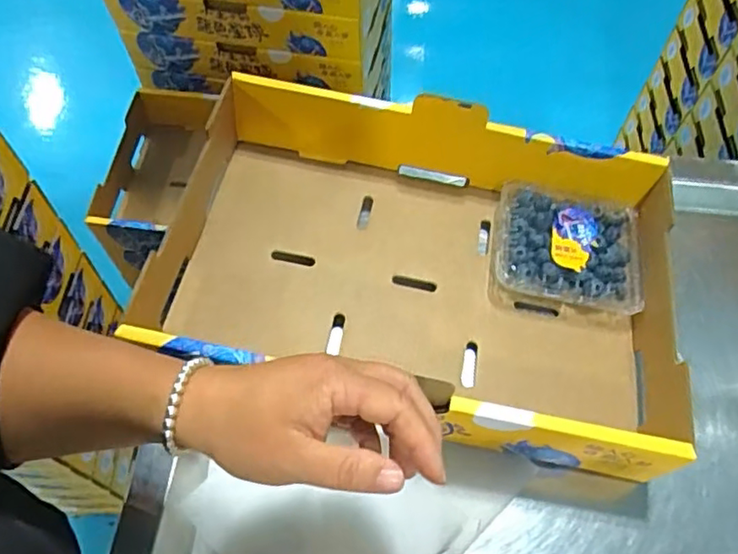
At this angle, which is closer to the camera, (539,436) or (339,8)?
(539,436)

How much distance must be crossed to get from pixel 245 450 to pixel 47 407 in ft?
0.338

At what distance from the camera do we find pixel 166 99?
101.9 centimetres

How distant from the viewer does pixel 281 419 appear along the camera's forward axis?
0.939 feet

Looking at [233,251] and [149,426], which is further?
[233,251]

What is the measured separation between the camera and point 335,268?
53.9 cm

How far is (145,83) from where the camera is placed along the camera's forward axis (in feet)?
3.510

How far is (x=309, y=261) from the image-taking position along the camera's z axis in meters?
0.538

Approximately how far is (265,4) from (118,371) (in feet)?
2.341

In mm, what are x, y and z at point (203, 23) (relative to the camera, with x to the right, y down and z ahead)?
(-250, -384, 926)

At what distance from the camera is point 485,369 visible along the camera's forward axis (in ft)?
1.650

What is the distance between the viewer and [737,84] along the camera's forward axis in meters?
1.077

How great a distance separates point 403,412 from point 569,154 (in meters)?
0.337

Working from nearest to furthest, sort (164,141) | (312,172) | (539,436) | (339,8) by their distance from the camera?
1. (539,436)
2. (312,172)
3. (339,8)
4. (164,141)

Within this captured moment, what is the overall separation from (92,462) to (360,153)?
69.5cm

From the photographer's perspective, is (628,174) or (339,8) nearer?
(628,174)

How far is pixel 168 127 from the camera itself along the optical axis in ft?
3.548

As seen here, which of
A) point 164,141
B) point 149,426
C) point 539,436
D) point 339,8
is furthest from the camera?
point 164,141

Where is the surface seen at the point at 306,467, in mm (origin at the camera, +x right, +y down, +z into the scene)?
(-29, 88, 284)

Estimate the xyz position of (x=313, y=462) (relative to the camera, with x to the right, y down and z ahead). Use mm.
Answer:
(-26, 86, 283)

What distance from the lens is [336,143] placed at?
0.577 meters

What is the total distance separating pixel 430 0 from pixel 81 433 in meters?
2.539

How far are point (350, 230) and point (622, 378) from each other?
26.7 cm
